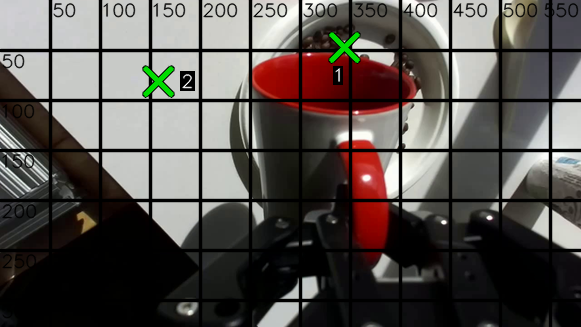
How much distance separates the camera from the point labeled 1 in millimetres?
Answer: 326
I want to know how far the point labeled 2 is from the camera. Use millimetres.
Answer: 299
